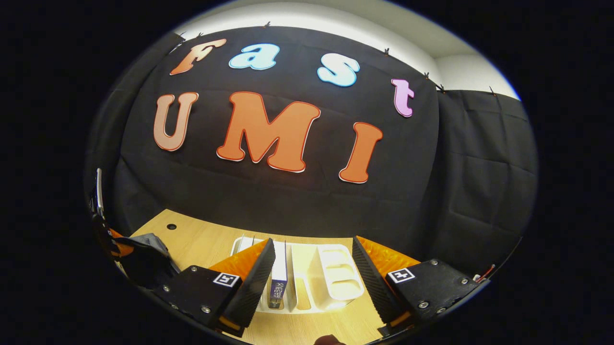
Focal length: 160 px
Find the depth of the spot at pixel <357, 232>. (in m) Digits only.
0.803
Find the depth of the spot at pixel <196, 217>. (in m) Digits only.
0.628
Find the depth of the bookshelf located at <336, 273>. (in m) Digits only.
0.330
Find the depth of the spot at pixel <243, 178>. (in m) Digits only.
0.604
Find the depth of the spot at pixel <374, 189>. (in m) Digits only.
0.729
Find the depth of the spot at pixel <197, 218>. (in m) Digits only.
0.631
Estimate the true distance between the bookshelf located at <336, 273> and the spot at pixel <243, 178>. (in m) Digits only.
0.525
